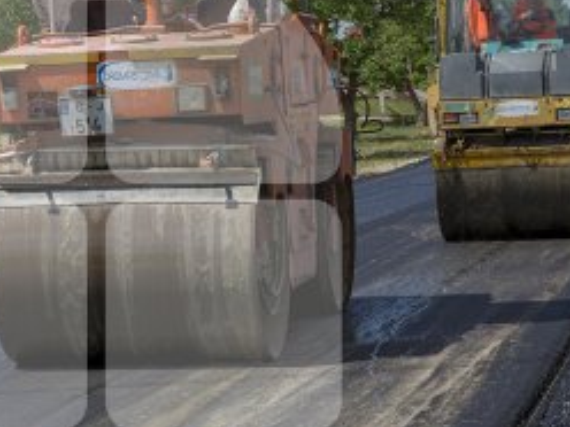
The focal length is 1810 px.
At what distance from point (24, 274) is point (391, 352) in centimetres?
244

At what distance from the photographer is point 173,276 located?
10276 millimetres

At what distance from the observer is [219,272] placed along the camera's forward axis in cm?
1029

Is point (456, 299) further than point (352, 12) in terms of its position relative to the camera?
No

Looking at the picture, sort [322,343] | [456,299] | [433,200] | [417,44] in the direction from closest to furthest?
[322,343], [456,299], [433,200], [417,44]

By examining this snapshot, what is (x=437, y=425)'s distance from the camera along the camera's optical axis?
9118 millimetres

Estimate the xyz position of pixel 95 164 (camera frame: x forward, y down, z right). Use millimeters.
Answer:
(10494, -288, -1104)

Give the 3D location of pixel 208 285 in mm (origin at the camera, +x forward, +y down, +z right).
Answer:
(10297, 412, -438)

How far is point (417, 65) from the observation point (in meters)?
48.6

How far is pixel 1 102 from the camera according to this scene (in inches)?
414

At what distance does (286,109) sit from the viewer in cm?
1111

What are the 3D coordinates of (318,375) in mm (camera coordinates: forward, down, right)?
(10542, 938, 190)

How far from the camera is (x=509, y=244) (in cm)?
1826

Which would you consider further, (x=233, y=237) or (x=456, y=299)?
(x=456, y=299)

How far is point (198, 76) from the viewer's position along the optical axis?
1027 centimetres

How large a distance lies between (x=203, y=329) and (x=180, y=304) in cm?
22

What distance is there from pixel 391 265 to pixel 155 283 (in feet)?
21.8

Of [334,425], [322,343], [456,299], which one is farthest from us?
[456,299]

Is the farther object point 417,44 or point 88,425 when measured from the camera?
point 417,44

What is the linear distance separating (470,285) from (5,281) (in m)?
5.42

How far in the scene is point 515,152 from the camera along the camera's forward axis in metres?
18.1

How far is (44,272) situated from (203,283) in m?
0.95

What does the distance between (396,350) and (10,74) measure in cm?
304
